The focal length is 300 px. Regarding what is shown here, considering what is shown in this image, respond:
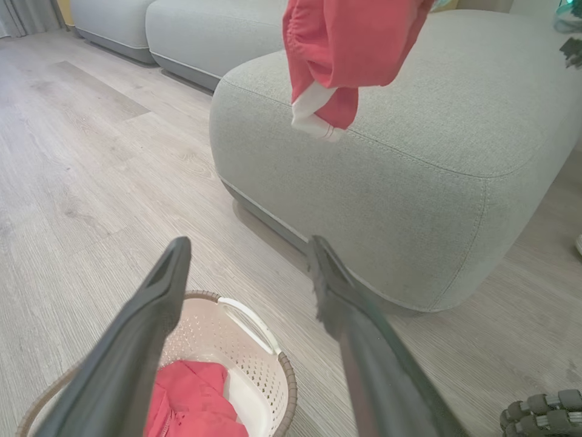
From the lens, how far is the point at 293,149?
1.537 feet

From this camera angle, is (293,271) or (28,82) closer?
(293,271)

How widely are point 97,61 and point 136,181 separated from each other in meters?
1.44

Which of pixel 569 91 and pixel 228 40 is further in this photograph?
pixel 228 40

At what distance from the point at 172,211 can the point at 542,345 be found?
82.5cm

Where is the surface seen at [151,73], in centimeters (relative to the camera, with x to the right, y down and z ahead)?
(-77.4, -81.2, 154.9)

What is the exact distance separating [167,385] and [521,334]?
616mm

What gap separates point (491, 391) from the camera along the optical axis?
497 millimetres

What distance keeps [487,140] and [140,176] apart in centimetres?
85.8

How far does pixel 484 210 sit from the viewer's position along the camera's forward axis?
35.5 centimetres

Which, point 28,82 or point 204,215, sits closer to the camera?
point 204,215

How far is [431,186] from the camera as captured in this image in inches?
14.22

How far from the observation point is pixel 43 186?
81.1 cm

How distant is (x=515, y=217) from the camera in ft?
1.25

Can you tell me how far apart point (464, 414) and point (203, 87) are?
58.97 inches

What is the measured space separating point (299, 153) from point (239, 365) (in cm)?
35.1

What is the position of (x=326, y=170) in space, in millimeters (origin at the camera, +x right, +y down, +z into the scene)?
(50, -70, 440)

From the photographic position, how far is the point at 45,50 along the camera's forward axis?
6.237 feet

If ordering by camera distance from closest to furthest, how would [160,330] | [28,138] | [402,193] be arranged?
[160,330] < [402,193] < [28,138]

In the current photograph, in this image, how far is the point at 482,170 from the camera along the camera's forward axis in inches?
13.92

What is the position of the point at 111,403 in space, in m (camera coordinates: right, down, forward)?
(-0.034, 0.036, 0.054)

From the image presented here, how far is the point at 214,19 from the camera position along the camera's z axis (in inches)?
42.69

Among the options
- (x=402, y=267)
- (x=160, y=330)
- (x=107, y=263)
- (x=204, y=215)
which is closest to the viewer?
(x=160, y=330)
